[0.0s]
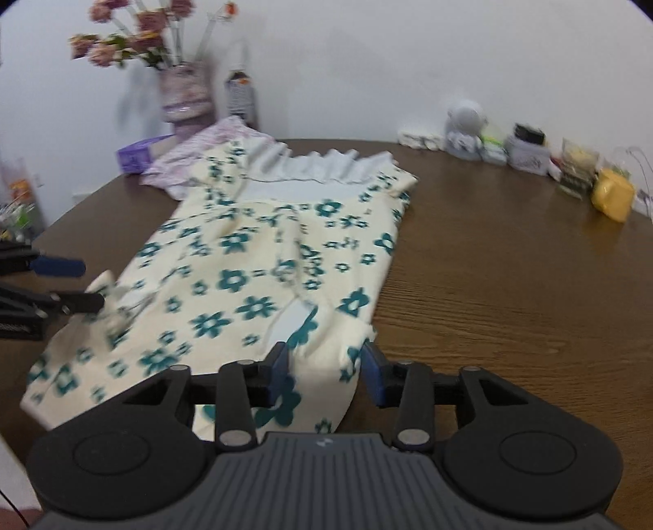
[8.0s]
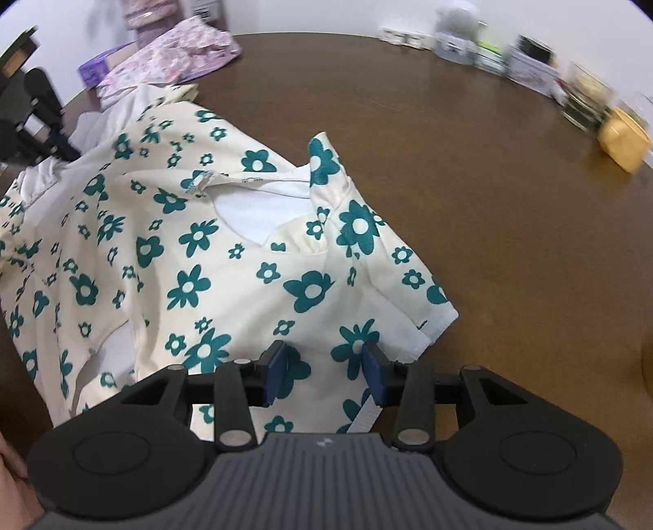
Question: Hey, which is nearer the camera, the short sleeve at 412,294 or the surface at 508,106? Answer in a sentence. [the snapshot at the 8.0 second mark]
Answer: The short sleeve at 412,294 is nearer the lens.

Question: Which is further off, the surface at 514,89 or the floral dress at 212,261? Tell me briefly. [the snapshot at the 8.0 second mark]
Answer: The surface at 514,89, I'd say.

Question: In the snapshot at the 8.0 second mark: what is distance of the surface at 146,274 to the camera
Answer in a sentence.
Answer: That's 7.0 inches.

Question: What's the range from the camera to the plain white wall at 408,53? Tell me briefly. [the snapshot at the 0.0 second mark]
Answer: 20.7 inches from the camera.

